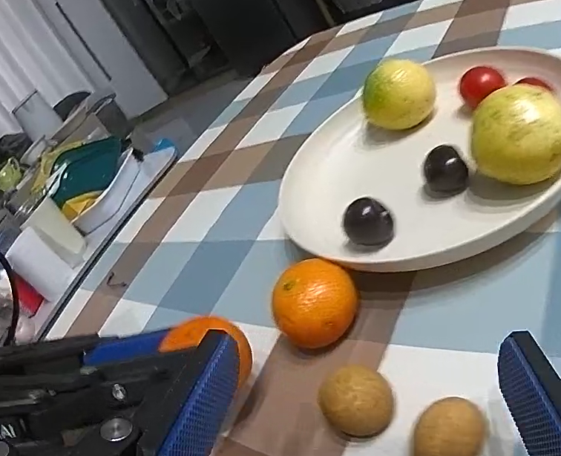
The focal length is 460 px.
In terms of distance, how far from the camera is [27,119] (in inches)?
59.63

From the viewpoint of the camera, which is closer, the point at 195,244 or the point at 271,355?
the point at 271,355

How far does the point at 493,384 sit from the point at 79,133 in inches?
60.05

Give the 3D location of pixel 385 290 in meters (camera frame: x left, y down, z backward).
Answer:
(-0.050, 0.030, -0.215)

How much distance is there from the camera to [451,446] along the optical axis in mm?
124

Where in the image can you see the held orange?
(243, 354)

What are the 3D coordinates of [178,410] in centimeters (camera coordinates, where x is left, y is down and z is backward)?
(2.3, 3.8, -8.9)

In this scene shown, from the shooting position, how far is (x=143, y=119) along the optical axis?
3.510m

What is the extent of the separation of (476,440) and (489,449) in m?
0.014

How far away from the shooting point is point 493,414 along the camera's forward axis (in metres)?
0.140

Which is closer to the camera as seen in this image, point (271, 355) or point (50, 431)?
point (50, 431)

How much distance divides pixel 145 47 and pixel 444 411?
3315 millimetres

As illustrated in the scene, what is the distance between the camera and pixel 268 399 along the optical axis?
20.8cm

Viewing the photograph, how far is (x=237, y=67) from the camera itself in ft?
8.442

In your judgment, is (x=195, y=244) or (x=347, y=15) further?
(x=347, y=15)

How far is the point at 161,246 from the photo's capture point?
1.316 feet

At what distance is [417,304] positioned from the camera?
19.8 centimetres

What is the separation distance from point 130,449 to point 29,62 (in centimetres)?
391.0
